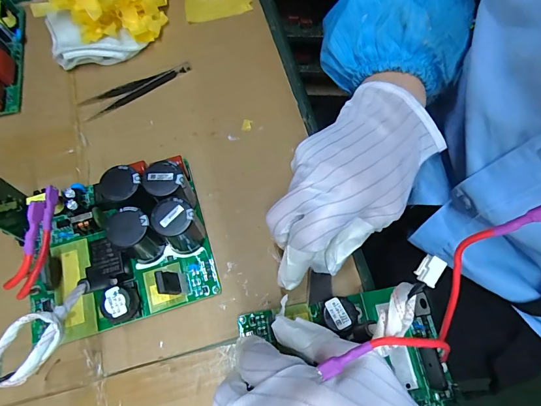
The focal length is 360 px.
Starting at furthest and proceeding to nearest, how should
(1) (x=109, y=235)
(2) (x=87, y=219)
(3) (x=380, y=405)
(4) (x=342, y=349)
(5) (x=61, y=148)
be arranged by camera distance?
(5) (x=61, y=148), (2) (x=87, y=219), (1) (x=109, y=235), (4) (x=342, y=349), (3) (x=380, y=405)

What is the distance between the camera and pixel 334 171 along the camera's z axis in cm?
23.9

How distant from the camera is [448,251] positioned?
0.349 m

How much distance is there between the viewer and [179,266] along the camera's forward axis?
28.3 cm

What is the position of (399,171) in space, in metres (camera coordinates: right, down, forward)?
(0.088, -0.022, 0.248)

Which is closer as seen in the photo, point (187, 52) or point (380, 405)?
point (380, 405)

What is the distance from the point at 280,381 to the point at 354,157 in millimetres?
144

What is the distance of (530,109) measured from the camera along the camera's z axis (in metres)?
0.219

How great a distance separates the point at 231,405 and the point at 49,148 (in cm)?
28.1

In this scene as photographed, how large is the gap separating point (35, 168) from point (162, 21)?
0.192 m

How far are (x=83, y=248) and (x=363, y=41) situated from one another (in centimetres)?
27.6

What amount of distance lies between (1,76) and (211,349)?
319 millimetres

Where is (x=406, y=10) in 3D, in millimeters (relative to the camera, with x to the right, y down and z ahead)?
(98, -139, 264)

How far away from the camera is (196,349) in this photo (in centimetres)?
26.6

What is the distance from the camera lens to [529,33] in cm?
21.5

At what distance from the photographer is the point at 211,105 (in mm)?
344

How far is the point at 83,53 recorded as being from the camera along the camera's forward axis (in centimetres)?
34.8

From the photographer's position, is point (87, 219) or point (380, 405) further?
point (87, 219)

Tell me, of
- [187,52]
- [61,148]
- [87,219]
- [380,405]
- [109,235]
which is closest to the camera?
[380,405]

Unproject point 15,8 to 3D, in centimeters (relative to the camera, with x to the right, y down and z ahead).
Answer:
(-27.0, -20.6, 38.6)

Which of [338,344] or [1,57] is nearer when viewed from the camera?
[338,344]

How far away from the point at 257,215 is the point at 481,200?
0.170 m

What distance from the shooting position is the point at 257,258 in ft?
0.944
